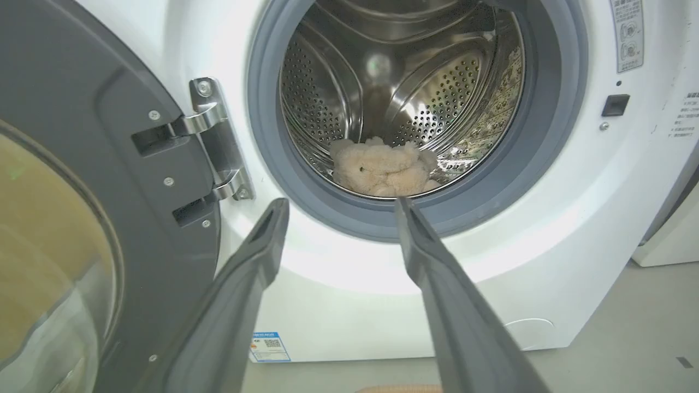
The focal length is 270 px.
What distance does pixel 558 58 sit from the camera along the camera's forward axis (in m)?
0.24

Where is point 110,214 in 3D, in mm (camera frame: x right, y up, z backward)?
(-187, -19, -209)

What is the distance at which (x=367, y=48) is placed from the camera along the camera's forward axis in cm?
57.1

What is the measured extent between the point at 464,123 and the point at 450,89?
3.40 inches

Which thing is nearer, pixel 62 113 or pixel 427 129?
pixel 62 113

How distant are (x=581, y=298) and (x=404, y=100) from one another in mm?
501

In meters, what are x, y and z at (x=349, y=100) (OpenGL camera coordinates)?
(0.009, 0.210, -0.626)

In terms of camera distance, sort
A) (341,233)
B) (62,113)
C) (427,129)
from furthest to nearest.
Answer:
(427,129) > (341,233) > (62,113)

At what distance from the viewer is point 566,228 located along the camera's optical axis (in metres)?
0.32

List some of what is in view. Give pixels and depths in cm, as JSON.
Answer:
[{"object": "plush toy", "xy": [383, 168], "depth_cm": 49.3}]

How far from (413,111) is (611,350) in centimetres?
63.2

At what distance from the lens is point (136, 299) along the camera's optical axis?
24.1cm

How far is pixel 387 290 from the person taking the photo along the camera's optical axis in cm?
38.8

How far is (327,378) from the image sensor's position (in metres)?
0.51

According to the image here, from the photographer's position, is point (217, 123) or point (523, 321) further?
point (523, 321)

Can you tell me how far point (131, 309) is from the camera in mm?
240

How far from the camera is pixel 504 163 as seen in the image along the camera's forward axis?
34.0 cm

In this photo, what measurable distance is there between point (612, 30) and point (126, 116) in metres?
0.42
